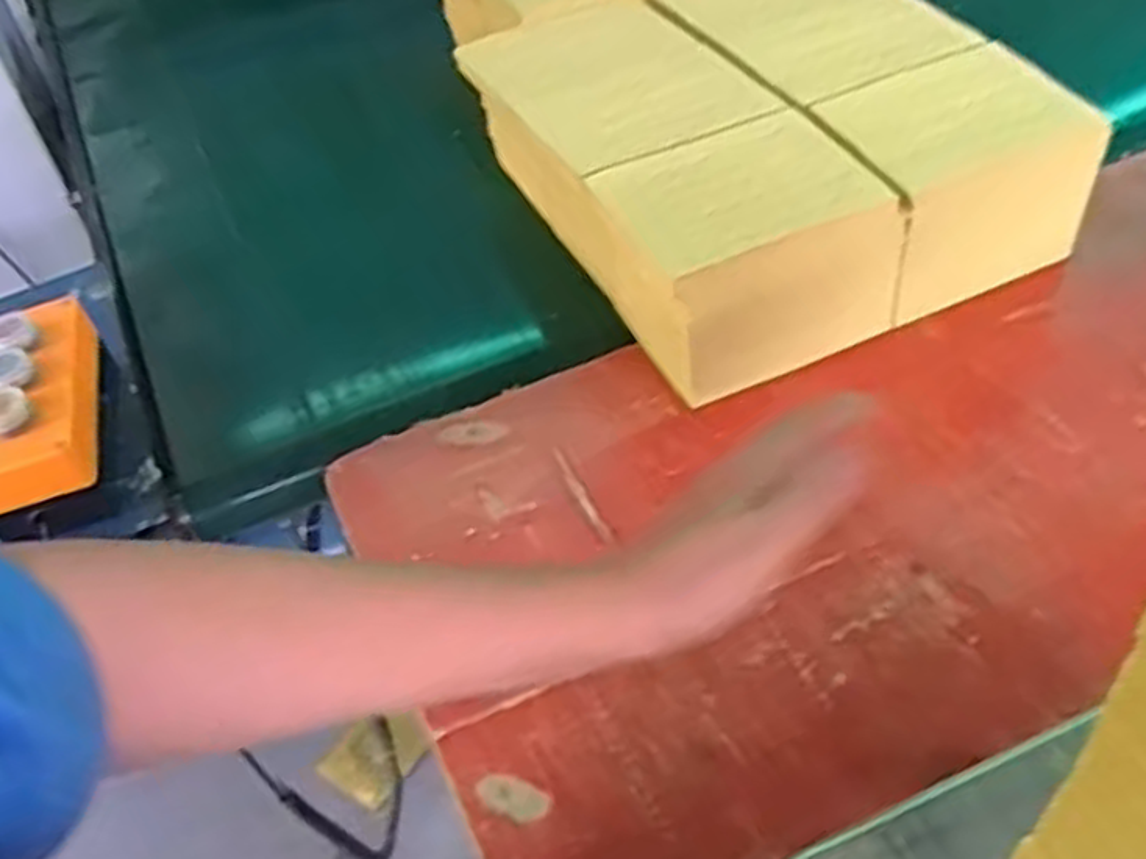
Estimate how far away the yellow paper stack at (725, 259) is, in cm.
72.4
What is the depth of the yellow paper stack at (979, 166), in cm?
76.2
